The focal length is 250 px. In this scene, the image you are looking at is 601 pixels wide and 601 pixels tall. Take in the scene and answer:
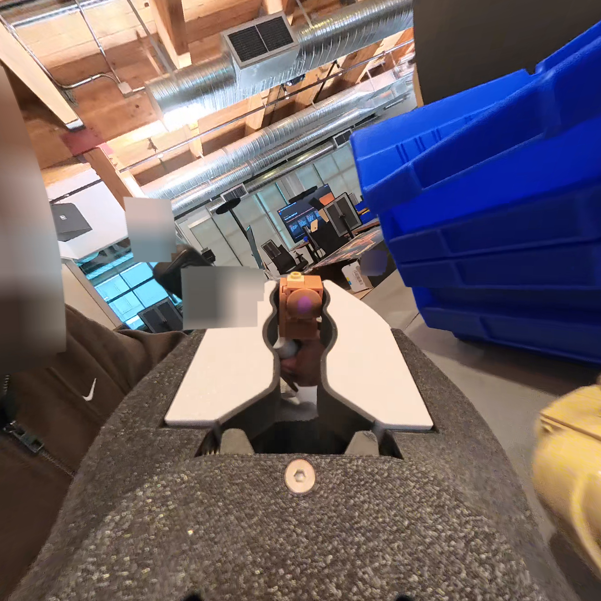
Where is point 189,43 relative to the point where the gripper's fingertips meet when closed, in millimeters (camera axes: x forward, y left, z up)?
(2530, 1176, 2718)

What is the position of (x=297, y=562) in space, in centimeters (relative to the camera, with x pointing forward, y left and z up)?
(4.0, 0.0, -4.1)

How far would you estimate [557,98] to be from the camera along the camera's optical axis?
103mm

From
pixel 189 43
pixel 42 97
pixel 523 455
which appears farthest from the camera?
pixel 189 43

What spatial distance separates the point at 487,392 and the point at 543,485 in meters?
0.134

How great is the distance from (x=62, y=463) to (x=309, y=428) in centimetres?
22.5

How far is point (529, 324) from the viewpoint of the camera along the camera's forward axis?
168 mm

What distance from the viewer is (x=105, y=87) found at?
2.651m

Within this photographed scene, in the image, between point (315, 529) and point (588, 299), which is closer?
point (315, 529)

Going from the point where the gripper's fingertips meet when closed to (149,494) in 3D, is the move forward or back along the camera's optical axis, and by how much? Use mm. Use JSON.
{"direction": "back", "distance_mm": 98}

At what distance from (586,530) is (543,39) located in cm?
59.2

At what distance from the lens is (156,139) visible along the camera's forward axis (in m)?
3.906

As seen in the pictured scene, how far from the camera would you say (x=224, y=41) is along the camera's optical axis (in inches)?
89.47

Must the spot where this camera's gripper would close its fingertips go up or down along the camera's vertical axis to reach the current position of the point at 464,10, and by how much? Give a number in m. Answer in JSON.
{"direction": "up", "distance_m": 0.499}

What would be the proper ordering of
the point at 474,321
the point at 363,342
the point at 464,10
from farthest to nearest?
the point at 464,10 > the point at 474,321 > the point at 363,342

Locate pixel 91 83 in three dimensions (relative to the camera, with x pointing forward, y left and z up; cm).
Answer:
(259.4, 214.6, 223.6)

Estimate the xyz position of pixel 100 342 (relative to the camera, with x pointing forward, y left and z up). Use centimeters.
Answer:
(33.4, 26.4, -5.6)

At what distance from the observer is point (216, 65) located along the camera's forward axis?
2.362m

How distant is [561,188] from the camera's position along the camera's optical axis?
120 millimetres

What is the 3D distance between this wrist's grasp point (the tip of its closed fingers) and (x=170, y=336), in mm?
347

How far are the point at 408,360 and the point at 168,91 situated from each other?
3.154m

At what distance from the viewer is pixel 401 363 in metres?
0.081

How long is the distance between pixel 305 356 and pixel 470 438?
0.181 metres

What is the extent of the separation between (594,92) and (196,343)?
172 millimetres

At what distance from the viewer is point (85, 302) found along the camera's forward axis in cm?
352.5

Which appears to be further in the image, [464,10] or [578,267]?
[464,10]

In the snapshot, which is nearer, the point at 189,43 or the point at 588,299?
the point at 588,299
